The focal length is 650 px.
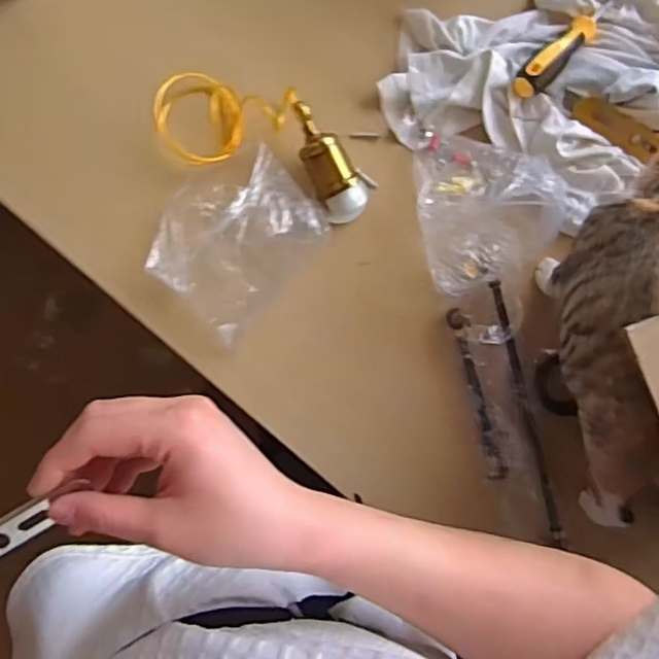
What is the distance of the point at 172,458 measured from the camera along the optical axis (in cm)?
32.6

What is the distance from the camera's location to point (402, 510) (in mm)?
754

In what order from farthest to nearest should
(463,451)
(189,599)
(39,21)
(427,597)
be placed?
(463,451)
(39,21)
(189,599)
(427,597)

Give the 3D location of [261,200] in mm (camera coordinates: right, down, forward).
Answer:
(-65, -122, 618)

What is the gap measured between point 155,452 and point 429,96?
488mm

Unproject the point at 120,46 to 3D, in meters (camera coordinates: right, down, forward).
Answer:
(-0.202, -0.274, 0.635)

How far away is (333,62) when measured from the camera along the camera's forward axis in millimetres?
679

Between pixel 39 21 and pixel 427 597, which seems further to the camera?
pixel 39 21

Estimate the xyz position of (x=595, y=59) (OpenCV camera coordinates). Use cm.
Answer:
(27.0, -27.4, 66.3)

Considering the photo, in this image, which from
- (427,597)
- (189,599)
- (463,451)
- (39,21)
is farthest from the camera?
(463,451)

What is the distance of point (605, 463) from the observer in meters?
0.611

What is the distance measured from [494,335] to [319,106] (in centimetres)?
29.9

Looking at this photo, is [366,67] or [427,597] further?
[366,67]

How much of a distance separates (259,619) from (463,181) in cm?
47.2

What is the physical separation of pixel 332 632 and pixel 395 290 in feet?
1.331

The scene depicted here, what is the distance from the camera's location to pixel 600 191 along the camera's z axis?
27.24 inches

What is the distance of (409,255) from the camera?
704 millimetres

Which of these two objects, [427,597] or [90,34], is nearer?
[427,597]

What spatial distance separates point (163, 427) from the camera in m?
0.327

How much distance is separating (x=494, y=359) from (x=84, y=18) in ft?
1.736

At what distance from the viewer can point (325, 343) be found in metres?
0.769

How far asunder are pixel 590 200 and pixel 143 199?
46.4 centimetres

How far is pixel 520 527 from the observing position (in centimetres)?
69.3
